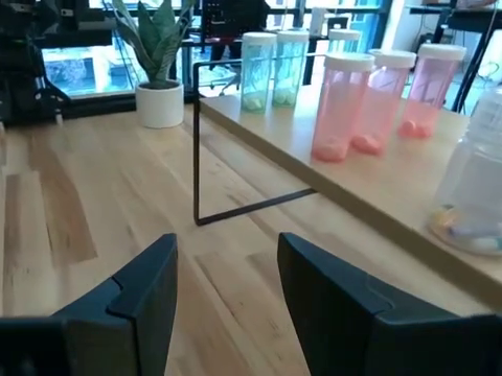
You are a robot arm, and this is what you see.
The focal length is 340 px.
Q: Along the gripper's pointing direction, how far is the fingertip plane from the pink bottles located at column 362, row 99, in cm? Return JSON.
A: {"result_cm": 10.6}
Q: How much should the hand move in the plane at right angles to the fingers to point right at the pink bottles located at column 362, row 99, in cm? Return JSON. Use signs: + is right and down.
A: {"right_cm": 8.3, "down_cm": -3.5}
